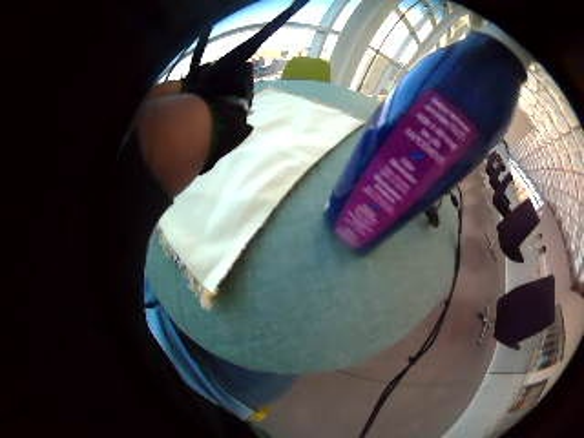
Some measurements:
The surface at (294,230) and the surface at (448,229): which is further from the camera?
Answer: The surface at (448,229)
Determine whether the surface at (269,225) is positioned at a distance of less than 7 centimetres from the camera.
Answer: No
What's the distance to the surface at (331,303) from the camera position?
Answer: Around 15.1 centimetres
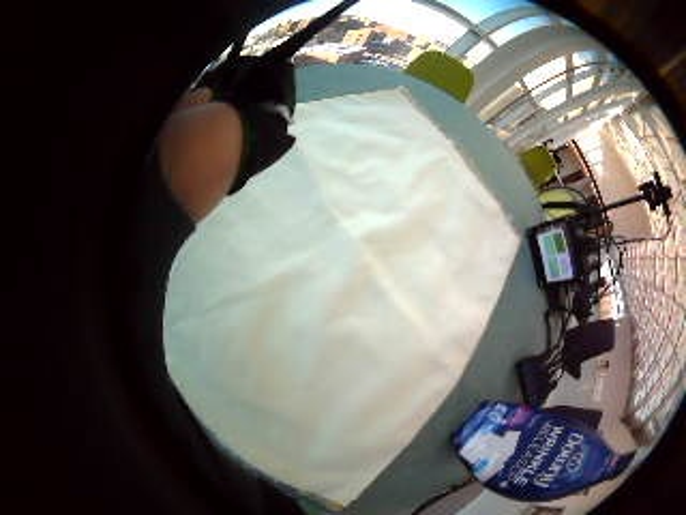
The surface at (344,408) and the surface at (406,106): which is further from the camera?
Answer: The surface at (406,106)
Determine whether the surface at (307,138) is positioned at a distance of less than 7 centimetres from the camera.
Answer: No
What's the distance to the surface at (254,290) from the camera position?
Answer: Around 9.3 centimetres
